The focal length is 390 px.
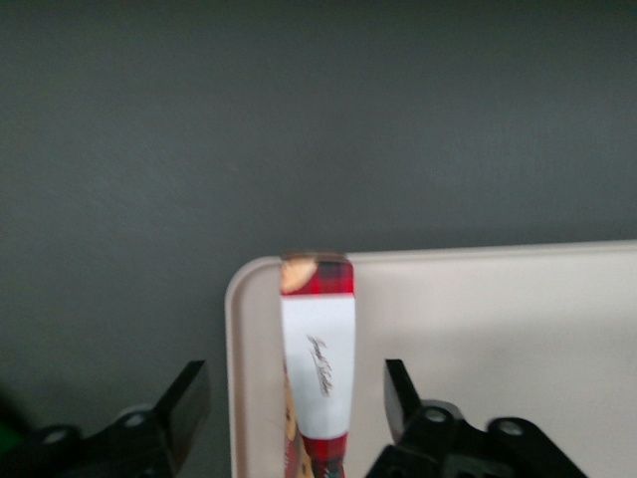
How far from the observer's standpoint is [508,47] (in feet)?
1.016

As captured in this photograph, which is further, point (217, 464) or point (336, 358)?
point (217, 464)

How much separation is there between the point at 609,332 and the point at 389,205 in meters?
0.203

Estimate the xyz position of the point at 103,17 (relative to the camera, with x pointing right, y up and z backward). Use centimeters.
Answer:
(-16.2, 16.8, -28.4)

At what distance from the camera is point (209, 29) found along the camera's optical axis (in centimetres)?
29.0

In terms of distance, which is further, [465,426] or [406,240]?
[406,240]

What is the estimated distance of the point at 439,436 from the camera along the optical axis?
0.100 m

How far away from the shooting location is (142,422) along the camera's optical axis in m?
0.108

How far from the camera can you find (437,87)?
0.303 metres

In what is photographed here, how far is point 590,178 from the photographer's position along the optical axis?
1.021 ft

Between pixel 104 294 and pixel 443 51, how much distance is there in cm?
31.8

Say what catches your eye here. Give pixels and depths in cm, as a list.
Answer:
- box [317,373]: 18.4 cm
- tray [498,359]: 29.6 cm

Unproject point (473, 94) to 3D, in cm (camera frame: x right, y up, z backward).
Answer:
(12.1, 11.9, -30.6)

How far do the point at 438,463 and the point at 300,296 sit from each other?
0.356ft

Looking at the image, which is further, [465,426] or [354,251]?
[354,251]

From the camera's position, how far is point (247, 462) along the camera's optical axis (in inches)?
10.91

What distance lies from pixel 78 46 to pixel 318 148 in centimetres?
19.1

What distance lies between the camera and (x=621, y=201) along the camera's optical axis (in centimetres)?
31.3
